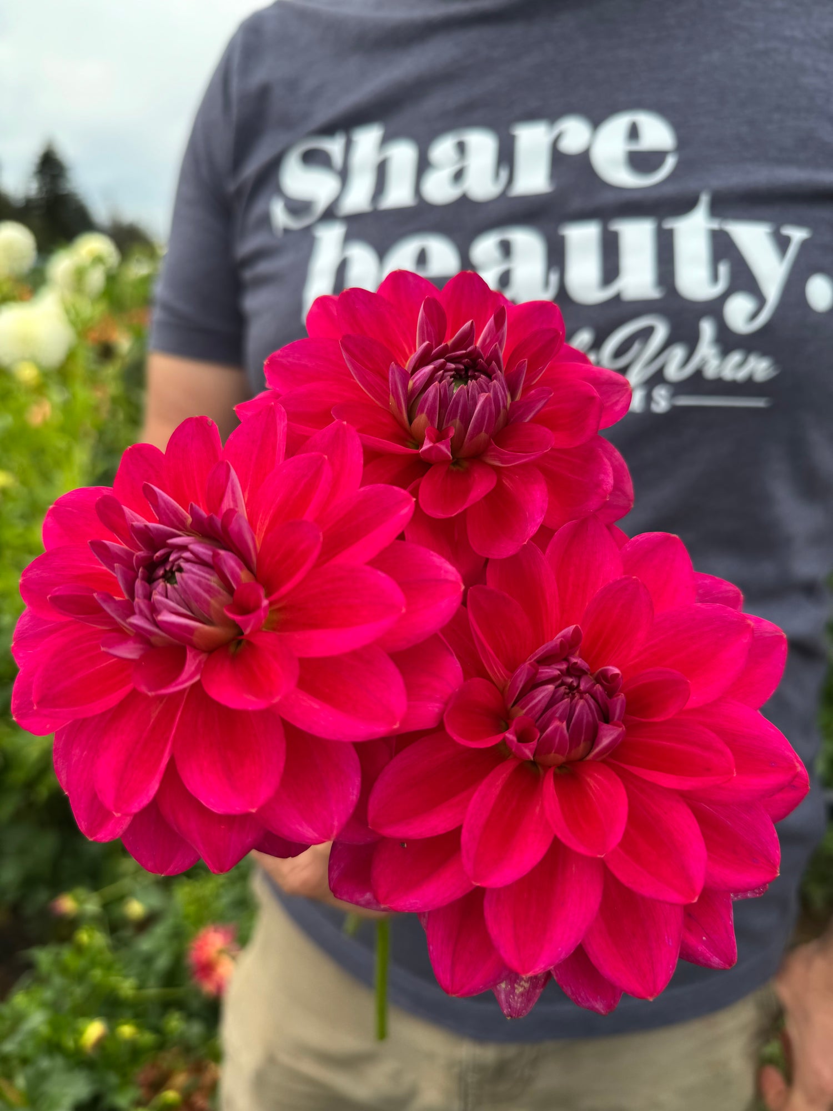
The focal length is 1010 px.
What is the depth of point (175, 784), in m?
0.32
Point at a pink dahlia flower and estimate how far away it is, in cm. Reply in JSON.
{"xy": [584, 776], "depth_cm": 32.8}
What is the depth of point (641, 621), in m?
0.33
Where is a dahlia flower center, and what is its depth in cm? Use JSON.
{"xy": [181, 574], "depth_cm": 30.3}
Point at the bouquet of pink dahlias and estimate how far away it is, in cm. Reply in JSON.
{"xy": [418, 682], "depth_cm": 30.6}
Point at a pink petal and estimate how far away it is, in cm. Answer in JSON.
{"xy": [657, 845], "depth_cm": 31.6}
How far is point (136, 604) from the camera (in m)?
0.31
